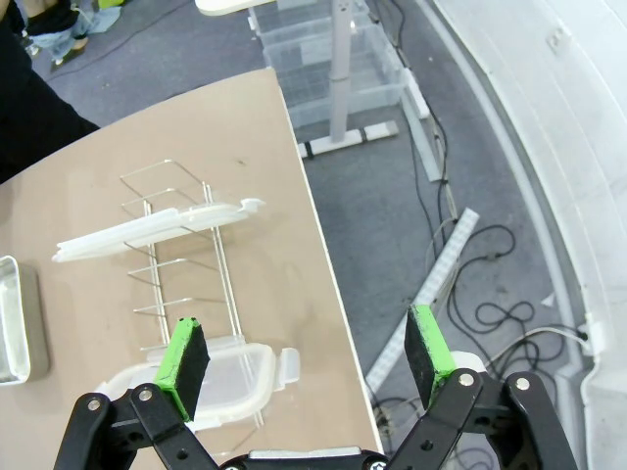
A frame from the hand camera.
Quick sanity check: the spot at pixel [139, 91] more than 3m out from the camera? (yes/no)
No

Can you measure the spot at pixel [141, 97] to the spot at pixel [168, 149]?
About 1.37m

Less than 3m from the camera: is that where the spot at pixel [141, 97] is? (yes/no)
Yes

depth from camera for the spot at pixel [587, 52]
About 0.81m

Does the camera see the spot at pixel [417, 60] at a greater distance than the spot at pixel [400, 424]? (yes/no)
Yes

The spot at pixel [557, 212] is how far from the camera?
About 1.26m

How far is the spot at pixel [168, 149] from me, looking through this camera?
About 0.48m

